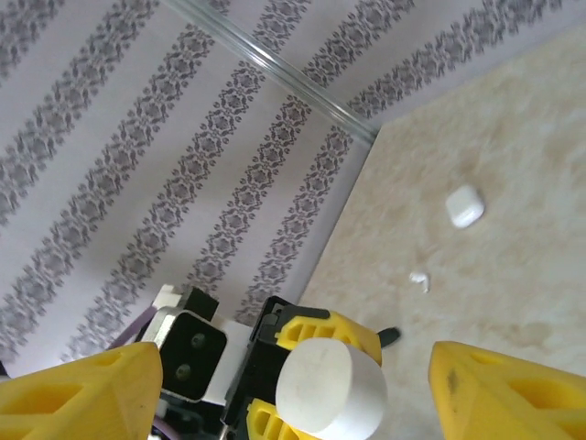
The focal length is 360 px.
Guess how far the held case at (330, 385) is from the lens. (Unit: inches) Leave out the unit. 5.8
Which lies at the greater depth: the surface at (378, 311) or the bare tabletop at (513, 274)? surface at (378, 311)
Which is the more faraway one, the surface at (391, 304) or the surface at (190, 27)? surface at (190, 27)
The surface at (530, 93) further away than the surface at (130, 136)? Write 1 for yes and 0 for no. 0
How far is the surface at (352, 24) from where the picture was taken? (Unit: inches) Leave out the unit. 25.8
What's the as-the-crow-flies distance from the bare tabletop at (513, 274) to the surface at (378, 311)? (Unit: inches) Leave out the unit. 8.3
Is the surface at (450, 246) at less than 40 inches from the camera? Write 1 for yes and 0 for no. 1
